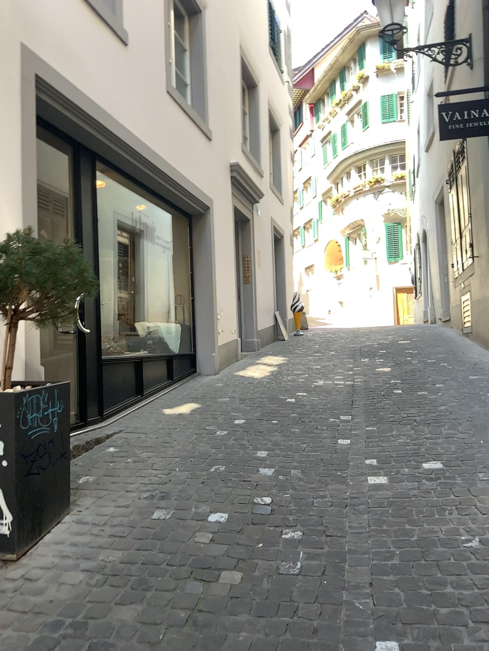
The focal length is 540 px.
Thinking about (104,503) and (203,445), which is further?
(203,445)

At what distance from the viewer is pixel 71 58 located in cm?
398

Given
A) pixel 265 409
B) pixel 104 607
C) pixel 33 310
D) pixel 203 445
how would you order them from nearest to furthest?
pixel 104 607
pixel 33 310
pixel 203 445
pixel 265 409

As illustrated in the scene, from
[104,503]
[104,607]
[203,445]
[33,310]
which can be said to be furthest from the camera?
[203,445]

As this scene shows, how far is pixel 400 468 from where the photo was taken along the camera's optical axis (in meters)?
3.28

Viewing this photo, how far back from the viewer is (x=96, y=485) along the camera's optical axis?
10.6 feet

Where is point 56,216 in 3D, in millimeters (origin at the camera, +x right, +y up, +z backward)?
(-1622, 921, -4641)

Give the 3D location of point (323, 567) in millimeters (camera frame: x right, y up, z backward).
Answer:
(327, -1024, -2277)

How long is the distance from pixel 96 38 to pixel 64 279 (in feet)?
9.41

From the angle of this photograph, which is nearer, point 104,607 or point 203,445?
point 104,607

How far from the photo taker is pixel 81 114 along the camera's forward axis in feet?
13.5

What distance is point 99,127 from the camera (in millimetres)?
4383

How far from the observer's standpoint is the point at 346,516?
2709 mm

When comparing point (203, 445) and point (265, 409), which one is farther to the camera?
point (265, 409)

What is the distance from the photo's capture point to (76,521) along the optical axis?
277cm

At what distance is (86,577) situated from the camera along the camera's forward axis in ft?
7.43

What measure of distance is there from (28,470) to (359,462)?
6.41ft

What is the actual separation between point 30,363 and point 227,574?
148 cm

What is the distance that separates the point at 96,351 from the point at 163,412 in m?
0.84

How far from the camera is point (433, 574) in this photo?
84.6 inches

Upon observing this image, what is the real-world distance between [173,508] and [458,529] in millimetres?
1416

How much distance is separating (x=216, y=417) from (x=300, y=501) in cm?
182

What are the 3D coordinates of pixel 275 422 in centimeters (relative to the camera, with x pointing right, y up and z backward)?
(24, -81, -443)
